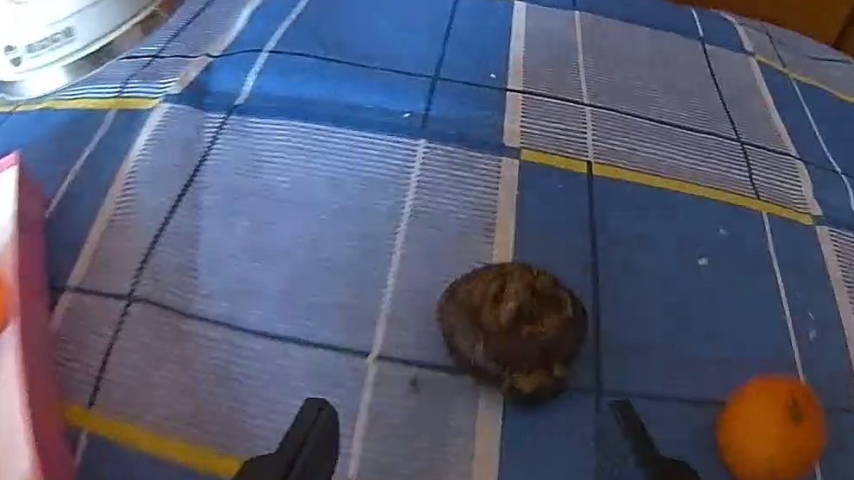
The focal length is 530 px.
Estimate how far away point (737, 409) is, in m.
0.155
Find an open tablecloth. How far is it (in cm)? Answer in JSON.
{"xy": [643, 83], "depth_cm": 28.5}
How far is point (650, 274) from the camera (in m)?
0.209
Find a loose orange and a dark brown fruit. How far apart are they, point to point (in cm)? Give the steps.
Loose orange: at (772, 432), depth ≈ 14.2 cm
Dark brown fruit: at (514, 328), depth ≈ 15.9 cm
Difference in the image plane ≈ 8.9 cm
Depth difference = 15.9 - 14.2 = 1.7 cm
Total distance = sqrt(difference in the image plane^2 + depth difference^2) = sqrt(8.9^2 + 1.7^2) = 9.1 cm
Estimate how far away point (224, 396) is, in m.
0.156
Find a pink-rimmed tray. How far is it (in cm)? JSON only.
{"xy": [40, 272], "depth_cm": 16.3}
